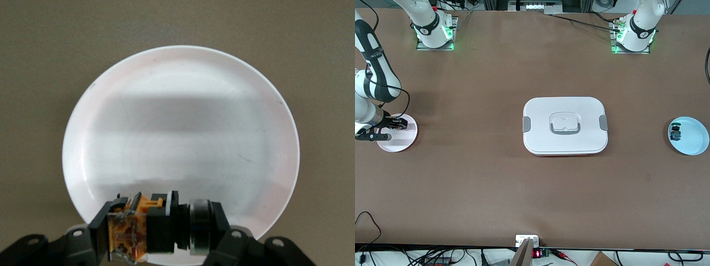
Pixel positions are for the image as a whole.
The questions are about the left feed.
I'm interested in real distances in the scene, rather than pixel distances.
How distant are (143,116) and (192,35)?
7.3 cm

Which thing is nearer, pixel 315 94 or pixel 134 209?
pixel 134 209

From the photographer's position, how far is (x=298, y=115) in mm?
178

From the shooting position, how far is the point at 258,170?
7.34 inches

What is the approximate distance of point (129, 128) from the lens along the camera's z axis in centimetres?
17.6

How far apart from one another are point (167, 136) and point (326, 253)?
0.200m

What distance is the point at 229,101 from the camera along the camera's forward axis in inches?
6.72

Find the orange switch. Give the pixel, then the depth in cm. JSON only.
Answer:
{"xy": [143, 228], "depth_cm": 12.7}

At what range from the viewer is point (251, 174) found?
18.8 centimetres

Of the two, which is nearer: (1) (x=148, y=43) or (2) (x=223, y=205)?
(1) (x=148, y=43)

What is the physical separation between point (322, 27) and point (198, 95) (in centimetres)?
10.6

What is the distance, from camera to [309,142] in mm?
184

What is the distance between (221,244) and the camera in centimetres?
10.3

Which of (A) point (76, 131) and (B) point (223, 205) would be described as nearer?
(A) point (76, 131)

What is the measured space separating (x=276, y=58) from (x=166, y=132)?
0.342 ft

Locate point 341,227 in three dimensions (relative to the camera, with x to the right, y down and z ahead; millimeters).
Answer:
(157, 91, 206)

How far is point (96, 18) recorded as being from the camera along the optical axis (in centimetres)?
15.6

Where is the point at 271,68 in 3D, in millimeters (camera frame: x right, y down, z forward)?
(73, -51, 168)
